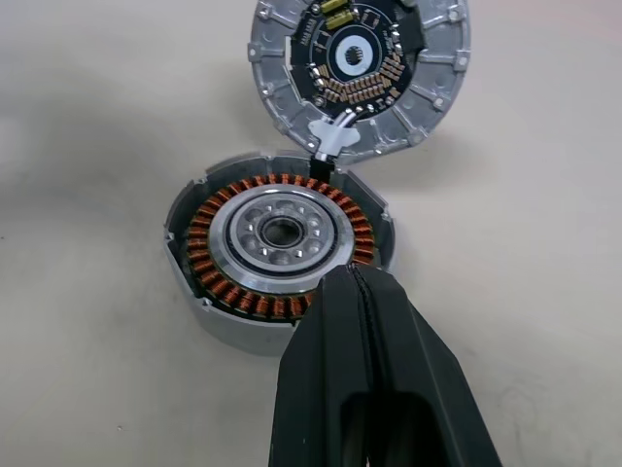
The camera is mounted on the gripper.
Q: Estimate the camera's range to the surface at column 403, row 128. No need to be exact. Use a full sentence.
A: From the viewpoint of this photo, the surface at column 403, row 128 is 7 inches away.
Q: Estimate the real-world distance between the surface at column 403, row 128 and the surface at column 135, row 423. No need to be exact. Use a full sentence.
A: Between the surface at column 403, row 128 and the surface at column 135, row 423, the distance is 6 inches.
Q: From the surface at column 173, row 311, how far is the surface at column 121, row 294? No need to be exact. Use a full sentence.
A: As the crow flies, the surface at column 173, row 311 to the surface at column 121, row 294 is 1 inch.
Q: For this image, determine the depth of the surface at column 135, row 423. No need to be exact. Use a full sentence.
A: The distance from the camera to the surface at column 135, row 423 is 5 inches.
